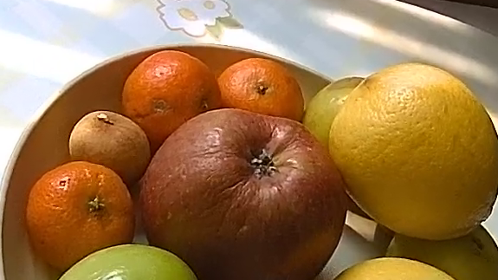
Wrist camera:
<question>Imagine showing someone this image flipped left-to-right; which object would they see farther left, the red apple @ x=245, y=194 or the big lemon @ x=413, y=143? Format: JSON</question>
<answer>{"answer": "the big lemon"}</answer>
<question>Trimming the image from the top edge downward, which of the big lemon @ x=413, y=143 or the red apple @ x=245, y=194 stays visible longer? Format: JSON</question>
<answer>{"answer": "the red apple"}</answer>
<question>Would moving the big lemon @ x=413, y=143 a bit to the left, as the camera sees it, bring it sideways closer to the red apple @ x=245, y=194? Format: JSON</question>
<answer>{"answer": "yes"}</answer>
